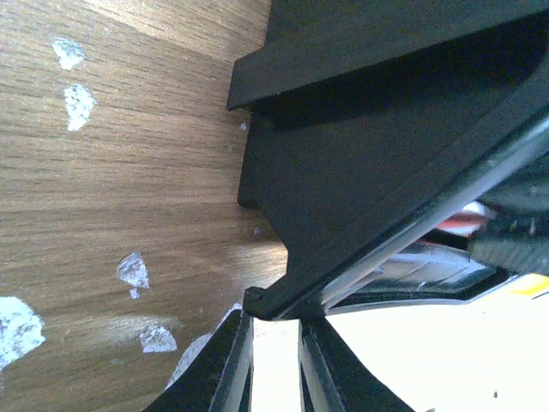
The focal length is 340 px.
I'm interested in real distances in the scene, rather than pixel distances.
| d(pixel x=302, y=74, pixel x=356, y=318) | 11 centimeters. |
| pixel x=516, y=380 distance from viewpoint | 35 centimeters. |
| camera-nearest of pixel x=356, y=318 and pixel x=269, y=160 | Pixel x=269, y=160. |
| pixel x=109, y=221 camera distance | 8 centimeters. |
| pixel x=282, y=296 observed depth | 6 centimeters. |
